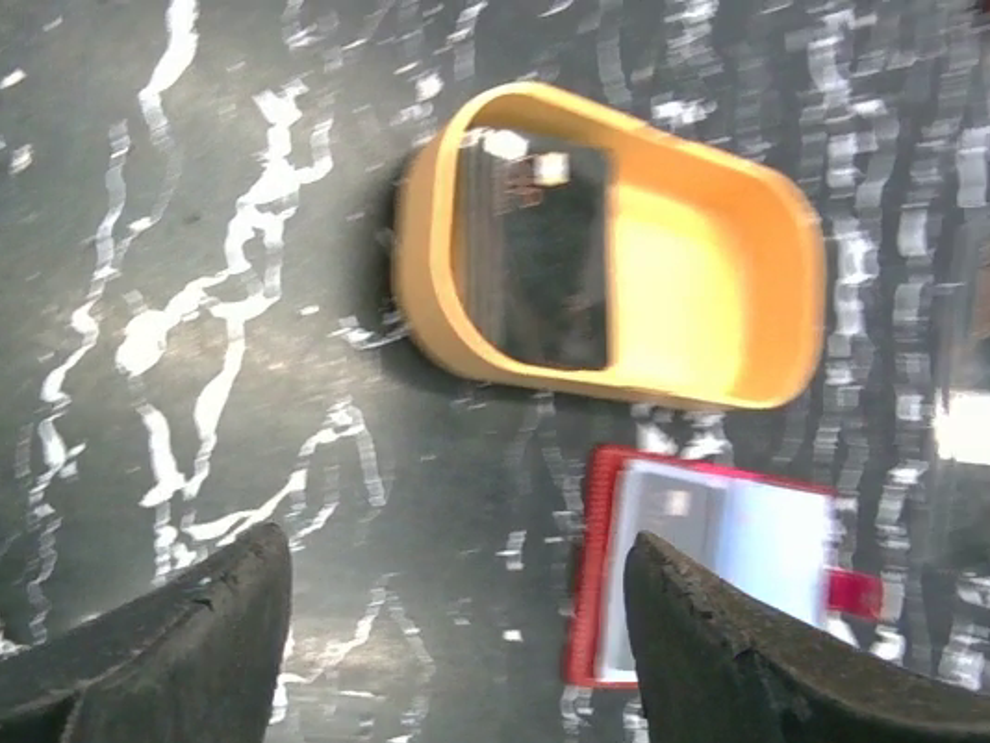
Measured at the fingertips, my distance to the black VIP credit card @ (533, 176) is 19 cm.
